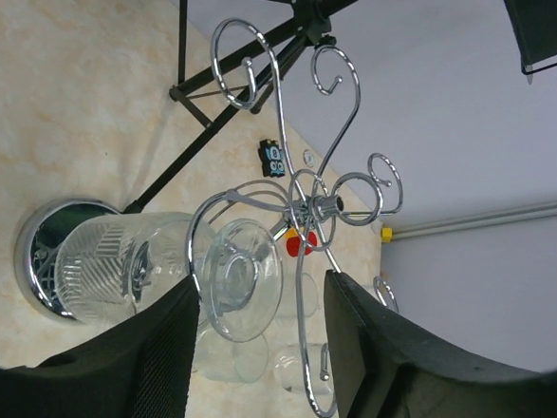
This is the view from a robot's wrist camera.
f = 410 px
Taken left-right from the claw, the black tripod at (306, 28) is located 0.042 metres to the right.
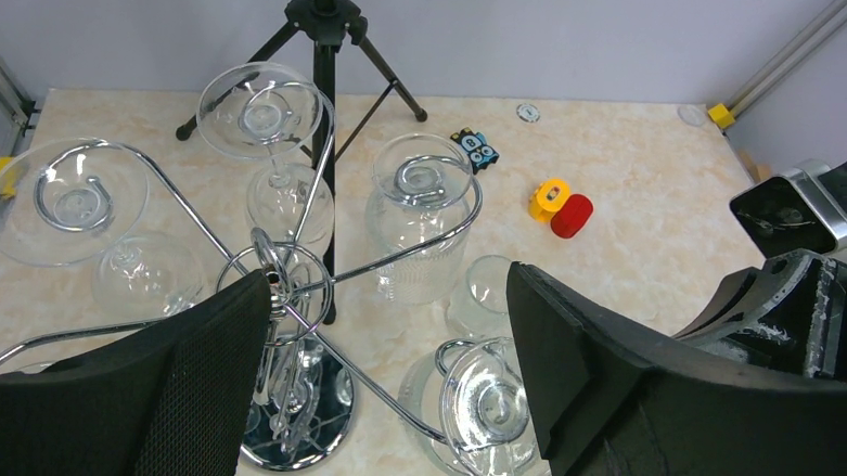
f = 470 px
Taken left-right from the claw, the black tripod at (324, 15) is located 0.064 metres to the left.
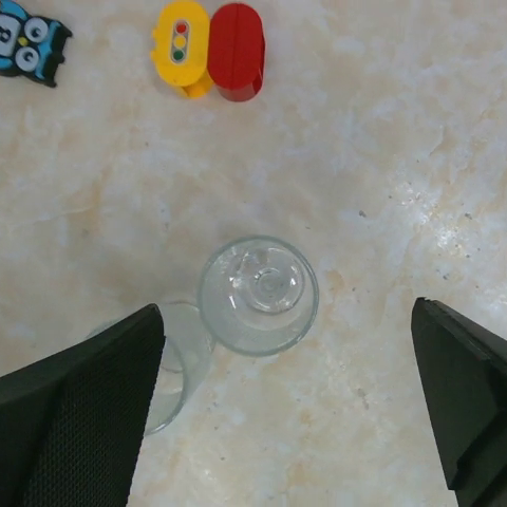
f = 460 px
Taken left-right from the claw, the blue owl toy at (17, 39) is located 0.212 metres to the left.
